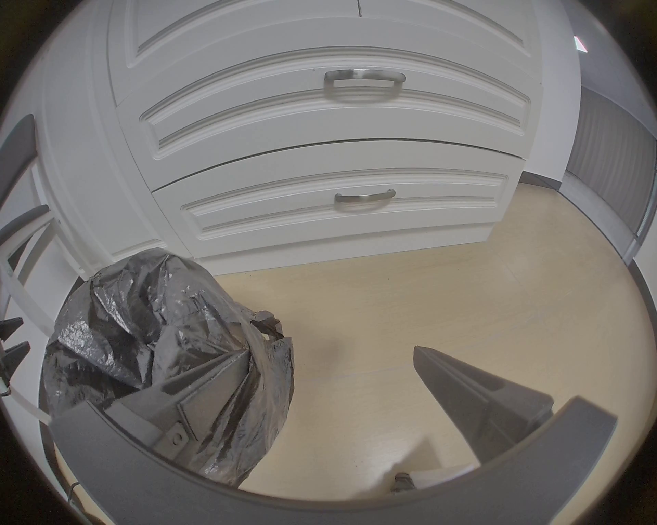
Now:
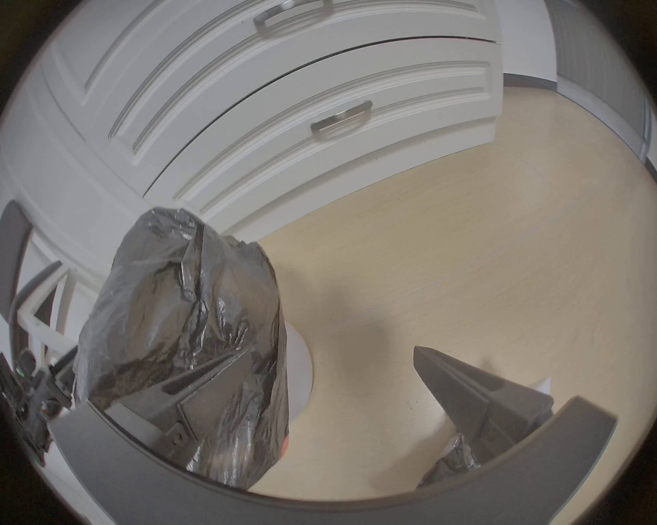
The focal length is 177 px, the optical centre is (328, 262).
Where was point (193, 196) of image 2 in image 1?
[202, 213]
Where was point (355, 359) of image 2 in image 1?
[315, 416]
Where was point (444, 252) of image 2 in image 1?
[414, 341]
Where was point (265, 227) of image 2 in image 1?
[260, 263]
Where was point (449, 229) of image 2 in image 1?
[423, 320]
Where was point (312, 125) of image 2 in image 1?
[336, 196]
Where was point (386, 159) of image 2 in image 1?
[388, 240]
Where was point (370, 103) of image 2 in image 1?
[393, 192]
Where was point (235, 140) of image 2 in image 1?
[262, 183]
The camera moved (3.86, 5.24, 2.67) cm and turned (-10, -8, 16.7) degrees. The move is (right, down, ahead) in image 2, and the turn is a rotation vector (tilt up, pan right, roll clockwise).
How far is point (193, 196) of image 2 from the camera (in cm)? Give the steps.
In image 1: (202, 213)
Lens distortion: too large to triangulate
Depth by eye ≈ 28.4 cm
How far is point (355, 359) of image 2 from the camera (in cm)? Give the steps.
In image 1: (315, 416)
Lens distortion: too large to triangulate
Depth by eye ≈ 22.2 cm
